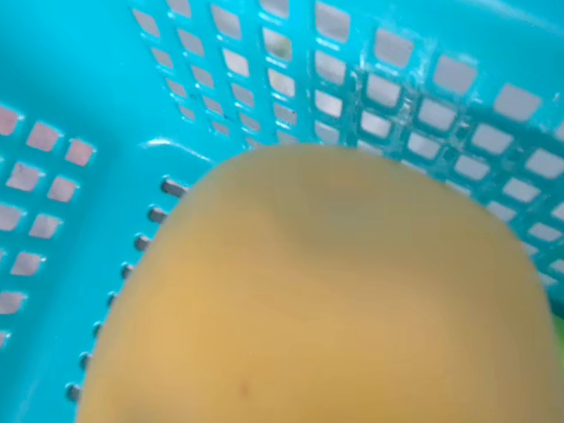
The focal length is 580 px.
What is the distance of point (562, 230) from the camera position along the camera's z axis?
117 millimetres

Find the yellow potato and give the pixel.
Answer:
[334,413]

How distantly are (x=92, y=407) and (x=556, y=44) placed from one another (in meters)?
0.07

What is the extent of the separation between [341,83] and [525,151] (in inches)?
1.41

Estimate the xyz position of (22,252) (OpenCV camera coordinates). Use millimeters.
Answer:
(-68, 10, 164)

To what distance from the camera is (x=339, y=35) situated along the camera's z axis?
0.10 m

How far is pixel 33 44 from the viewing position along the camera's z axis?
139 mm

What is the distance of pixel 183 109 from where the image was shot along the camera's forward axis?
0.524 feet

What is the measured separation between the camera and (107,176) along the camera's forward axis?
179 mm

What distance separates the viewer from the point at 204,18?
11.2 cm

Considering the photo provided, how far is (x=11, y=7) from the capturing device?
0.420ft

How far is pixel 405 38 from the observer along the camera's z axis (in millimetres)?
88

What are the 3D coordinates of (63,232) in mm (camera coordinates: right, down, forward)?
(-61, 5, 174)
